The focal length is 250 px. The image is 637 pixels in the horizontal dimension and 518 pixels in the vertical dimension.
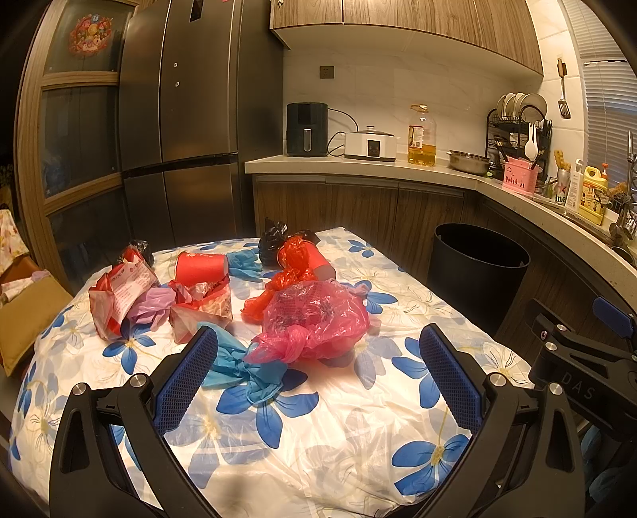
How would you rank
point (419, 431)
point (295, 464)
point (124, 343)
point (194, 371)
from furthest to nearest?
1. point (124, 343)
2. point (419, 431)
3. point (295, 464)
4. point (194, 371)

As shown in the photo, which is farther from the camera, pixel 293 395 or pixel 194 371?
pixel 293 395

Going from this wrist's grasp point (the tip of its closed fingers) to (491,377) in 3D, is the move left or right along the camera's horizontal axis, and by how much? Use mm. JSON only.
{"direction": "right", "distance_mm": 61}

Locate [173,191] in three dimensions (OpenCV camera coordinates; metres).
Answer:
(-0.634, -0.310, 0.930)

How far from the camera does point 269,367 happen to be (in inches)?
8.91

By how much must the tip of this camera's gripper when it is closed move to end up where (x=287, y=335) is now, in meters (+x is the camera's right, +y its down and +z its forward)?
(-0.027, 0.035, 0.094)

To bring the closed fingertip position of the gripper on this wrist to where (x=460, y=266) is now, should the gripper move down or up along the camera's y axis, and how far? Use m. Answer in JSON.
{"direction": "up", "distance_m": 0.025}

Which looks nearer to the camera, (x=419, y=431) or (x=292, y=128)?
(x=419, y=431)

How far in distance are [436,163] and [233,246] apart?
1.30 metres

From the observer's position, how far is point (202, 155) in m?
0.85

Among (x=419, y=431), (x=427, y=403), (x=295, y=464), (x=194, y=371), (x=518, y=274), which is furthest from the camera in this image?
(x=518, y=274)

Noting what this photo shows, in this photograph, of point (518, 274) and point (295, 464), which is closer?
point (295, 464)

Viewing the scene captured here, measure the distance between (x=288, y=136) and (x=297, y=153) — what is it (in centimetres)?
12.5

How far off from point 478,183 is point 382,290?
764 mm

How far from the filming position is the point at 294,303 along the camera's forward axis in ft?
0.85

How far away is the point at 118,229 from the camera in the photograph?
3.445 feet

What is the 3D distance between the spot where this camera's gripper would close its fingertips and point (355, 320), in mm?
114

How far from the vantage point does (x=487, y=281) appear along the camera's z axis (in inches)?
13.85

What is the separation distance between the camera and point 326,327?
23.7 centimetres

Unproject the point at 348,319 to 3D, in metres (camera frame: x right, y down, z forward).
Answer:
(0.032, 0.058, 0.239)

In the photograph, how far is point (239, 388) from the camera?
23.0 centimetres

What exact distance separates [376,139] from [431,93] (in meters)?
0.62

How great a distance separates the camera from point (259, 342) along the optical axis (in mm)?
214

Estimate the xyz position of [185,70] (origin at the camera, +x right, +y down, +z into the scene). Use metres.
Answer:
(-0.539, -0.780, 0.671)

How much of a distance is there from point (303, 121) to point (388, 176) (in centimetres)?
57.7

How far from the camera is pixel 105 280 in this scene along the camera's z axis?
9.15 inches

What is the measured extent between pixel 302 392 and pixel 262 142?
1169mm
